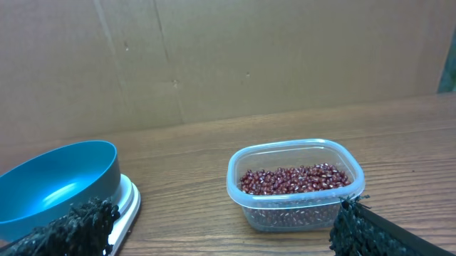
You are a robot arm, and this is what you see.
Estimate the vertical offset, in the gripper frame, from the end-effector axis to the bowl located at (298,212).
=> Nudge it 12.4 centimetres down.
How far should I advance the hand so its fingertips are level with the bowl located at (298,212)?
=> 12.5 centimetres ahead.
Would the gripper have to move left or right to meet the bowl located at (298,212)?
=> From what I can see, right.
